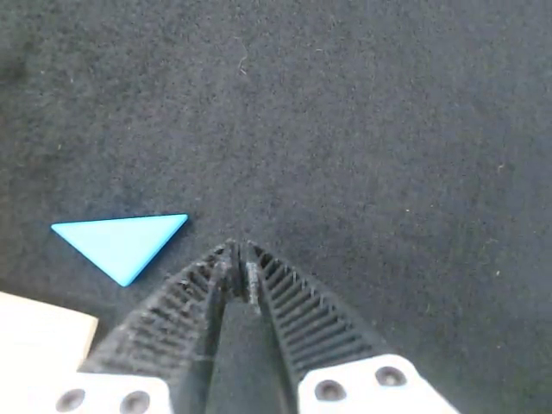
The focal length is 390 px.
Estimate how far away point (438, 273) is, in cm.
16.9
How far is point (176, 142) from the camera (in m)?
0.16
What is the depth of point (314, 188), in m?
0.17
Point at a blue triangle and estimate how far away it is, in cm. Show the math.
Location: (125, 242)
Edge pixels: (119, 218), (124, 287)
Size in the image = √((124 - 119)² + (287 - 218)²) = 69 px
Real size ≈ 2.5 cm
Distance from the camera = focal length × real size / size in the image = 390 × 2.5 / 69 = 14.1 cm
